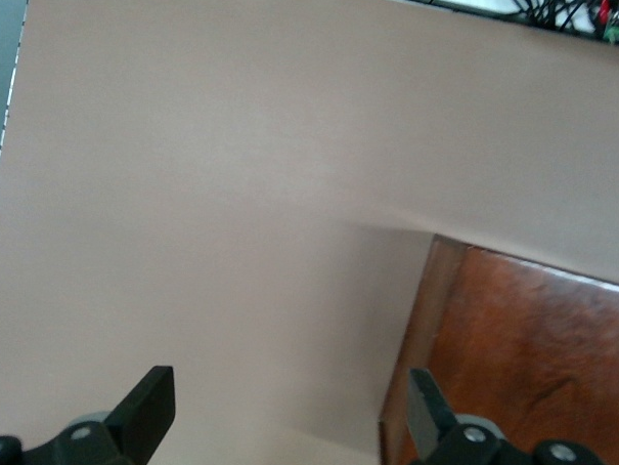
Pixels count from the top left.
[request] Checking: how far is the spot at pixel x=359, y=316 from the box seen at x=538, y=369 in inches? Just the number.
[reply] 11.8
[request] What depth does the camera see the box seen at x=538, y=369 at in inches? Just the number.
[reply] 17.4
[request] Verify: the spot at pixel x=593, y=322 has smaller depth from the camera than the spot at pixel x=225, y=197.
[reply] yes
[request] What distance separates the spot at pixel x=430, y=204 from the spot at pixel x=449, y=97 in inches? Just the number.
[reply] 6.9
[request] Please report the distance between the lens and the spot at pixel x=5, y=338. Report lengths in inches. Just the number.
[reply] 31.2
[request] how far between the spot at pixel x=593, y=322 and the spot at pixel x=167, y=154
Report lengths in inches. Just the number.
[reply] 27.1
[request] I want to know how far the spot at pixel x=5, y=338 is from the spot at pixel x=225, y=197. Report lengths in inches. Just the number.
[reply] 21.3
